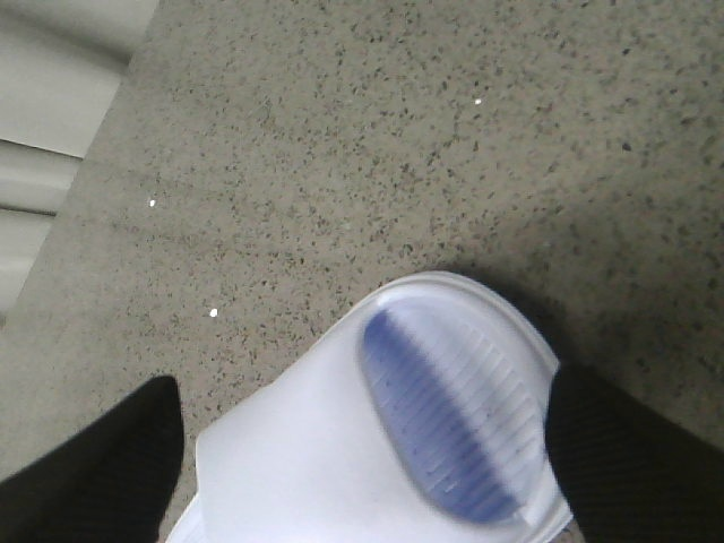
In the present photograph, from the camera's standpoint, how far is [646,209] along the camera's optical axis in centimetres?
16.0

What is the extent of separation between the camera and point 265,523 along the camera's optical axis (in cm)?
17.5

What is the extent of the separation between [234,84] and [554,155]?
21.9 cm

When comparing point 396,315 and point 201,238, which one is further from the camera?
point 201,238

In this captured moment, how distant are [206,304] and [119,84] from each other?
0.252 meters

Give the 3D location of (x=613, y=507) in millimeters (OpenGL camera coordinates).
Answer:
(41, -41, -92)

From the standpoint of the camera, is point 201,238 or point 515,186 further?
point 201,238

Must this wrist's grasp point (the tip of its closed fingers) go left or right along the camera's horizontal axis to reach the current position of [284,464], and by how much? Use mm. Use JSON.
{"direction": "left", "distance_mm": 27}

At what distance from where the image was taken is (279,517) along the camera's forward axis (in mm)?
173

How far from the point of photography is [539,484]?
14.9cm

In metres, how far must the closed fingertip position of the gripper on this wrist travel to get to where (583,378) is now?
0.043

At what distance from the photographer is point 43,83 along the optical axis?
0.439 metres

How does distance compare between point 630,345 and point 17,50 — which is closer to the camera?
point 630,345

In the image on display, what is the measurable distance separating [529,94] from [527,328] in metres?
0.086

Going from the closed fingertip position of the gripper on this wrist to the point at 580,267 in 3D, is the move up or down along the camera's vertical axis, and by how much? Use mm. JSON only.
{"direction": "up", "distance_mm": 29}

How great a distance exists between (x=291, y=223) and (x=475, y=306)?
13.7cm

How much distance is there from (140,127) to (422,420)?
0.345m

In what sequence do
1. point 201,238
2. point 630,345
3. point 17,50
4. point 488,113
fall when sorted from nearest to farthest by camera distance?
point 630,345, point 488,113, point 201,238, point 17,50

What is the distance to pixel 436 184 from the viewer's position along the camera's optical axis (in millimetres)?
216

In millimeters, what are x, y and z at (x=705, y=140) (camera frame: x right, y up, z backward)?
(92, 32, -152)

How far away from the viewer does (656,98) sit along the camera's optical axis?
0.162 meters

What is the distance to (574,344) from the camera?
0.558ft

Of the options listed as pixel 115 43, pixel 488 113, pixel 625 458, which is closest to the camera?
pixel 625 458

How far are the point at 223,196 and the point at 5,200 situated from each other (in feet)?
1.009

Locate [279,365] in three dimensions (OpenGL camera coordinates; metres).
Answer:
(-0.042, -0.051, -0.268)

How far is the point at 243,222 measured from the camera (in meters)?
0.307

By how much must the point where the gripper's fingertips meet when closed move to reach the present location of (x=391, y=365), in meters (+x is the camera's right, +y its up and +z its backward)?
(0.008, -0.004, -0.072)
